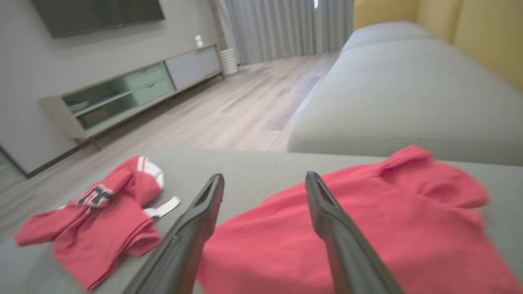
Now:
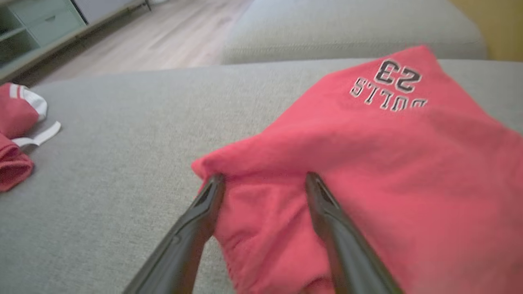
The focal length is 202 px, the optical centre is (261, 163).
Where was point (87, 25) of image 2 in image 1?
[175, 91]
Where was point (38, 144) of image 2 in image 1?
[161, 216]
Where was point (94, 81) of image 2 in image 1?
[196, 158]
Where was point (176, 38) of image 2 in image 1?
[243, 105]
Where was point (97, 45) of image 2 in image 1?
[179, 106]
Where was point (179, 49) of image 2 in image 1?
[244, 114]
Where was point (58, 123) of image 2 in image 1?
[177, 198]
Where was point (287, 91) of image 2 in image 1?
hidden
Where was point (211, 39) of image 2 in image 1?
[273, 107]
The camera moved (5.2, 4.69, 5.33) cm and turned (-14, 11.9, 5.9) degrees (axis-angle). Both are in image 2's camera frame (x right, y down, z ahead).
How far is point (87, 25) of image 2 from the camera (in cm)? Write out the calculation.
Match in image 1: (175, 91)
Lens distortion: too large to triangulate
Depth ≈ 167.6 cm
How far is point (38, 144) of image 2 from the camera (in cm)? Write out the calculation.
Match in image 1: (161, 216)
Lens distortion: too large to triangulate
Depth ≈ 21.6 cm
